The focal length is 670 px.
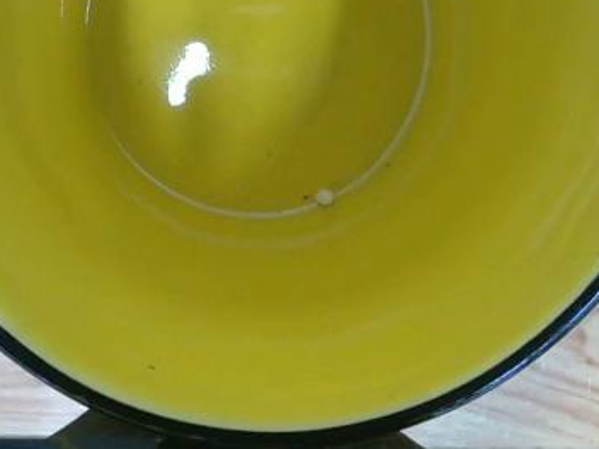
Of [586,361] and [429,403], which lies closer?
[429,403]

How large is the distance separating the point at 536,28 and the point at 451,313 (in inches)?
1.83

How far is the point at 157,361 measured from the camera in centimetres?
8.3

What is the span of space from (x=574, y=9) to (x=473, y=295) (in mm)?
42

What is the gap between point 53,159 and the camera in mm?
107

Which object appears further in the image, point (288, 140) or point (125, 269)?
point (288, 140)

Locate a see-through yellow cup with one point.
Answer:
[271,113]

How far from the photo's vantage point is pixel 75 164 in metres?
0.11

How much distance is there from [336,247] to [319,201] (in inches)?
1.02

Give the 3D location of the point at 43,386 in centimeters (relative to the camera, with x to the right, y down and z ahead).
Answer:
(-6.7, 4.2, 16.7)

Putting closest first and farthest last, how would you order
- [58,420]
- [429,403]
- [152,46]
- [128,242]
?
[429,403] < [128,242] < [152,46] < [58,420]

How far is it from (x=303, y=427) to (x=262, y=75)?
0.09 meters

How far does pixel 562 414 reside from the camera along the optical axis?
180 millimetres

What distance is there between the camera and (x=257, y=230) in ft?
0.45

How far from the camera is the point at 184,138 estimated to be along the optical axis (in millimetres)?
144

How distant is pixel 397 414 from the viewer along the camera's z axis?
7.9cm

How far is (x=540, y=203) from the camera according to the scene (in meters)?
0.10

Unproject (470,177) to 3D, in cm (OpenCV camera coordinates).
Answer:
(2.8, -0.8, 11.3)
